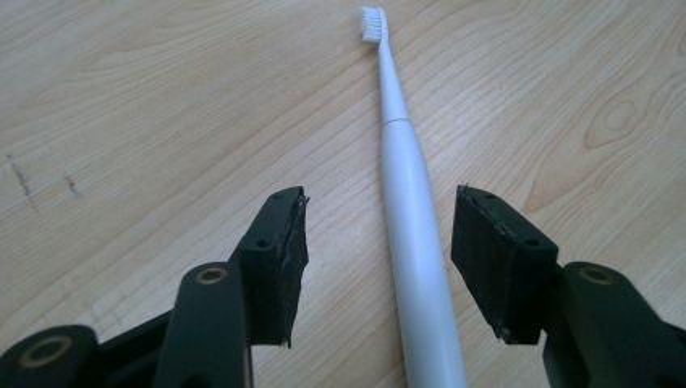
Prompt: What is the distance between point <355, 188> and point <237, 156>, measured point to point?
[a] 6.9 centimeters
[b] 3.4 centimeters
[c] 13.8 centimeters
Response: [a] 6.9 centimeters

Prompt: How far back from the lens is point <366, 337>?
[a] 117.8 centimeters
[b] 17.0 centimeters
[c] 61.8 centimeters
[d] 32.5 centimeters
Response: [b] 17.0 centimeters

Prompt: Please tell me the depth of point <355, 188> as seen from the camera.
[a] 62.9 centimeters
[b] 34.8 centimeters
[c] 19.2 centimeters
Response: [c] 19.2 centimeters

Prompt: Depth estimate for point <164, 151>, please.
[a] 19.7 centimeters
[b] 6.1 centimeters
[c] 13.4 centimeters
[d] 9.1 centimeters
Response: [a] 19.7 centimeters

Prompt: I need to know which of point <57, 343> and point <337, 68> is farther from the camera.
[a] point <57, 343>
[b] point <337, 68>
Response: [b] point <337, 68>

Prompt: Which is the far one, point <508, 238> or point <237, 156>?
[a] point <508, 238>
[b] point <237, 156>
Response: [b] point <237, 156>

